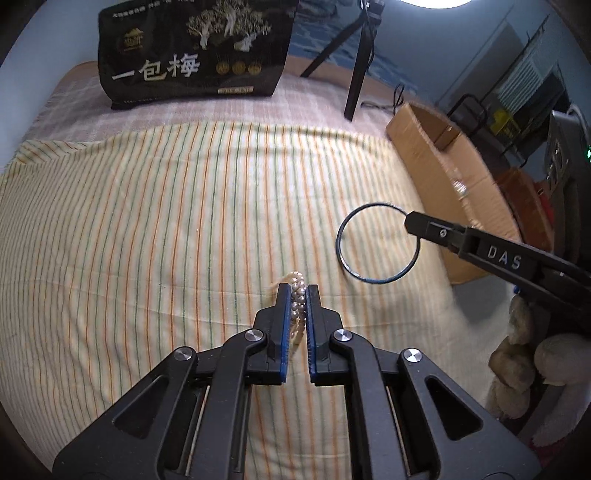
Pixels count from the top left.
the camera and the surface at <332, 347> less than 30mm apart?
no
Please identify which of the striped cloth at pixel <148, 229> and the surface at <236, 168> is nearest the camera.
striped cloth at pixel <148, 229>
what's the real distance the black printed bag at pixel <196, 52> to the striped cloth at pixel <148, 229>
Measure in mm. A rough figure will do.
207
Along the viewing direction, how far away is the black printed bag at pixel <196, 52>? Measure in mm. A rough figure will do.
181
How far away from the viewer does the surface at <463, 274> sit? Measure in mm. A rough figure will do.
197
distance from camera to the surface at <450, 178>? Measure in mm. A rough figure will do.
200
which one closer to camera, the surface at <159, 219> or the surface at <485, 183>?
surface at <159, 219>
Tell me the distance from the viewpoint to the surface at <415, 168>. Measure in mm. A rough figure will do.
259
